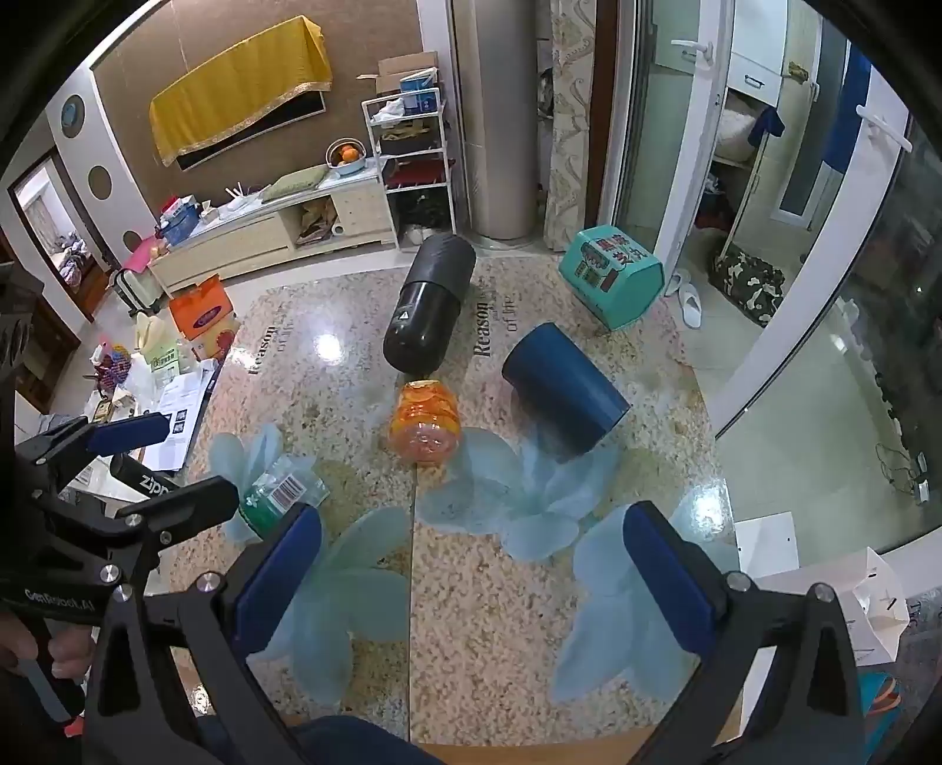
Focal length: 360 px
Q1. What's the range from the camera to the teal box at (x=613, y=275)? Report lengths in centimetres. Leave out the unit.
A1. 34.9

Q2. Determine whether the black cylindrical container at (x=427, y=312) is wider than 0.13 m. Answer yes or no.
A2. No

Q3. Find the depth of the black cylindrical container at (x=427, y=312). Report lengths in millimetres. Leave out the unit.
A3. 364

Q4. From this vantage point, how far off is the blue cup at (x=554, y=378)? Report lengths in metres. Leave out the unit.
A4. 0.316

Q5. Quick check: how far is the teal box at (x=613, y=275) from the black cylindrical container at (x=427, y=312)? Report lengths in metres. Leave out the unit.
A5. 0.202

